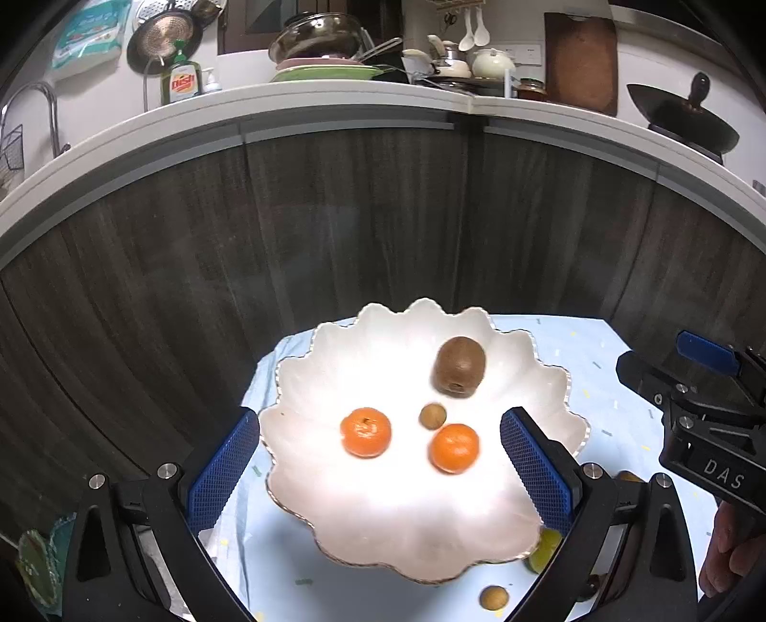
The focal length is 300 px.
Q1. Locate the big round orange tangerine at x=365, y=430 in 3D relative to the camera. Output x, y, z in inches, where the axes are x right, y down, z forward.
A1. (-0.5, 3.5, 9.4)

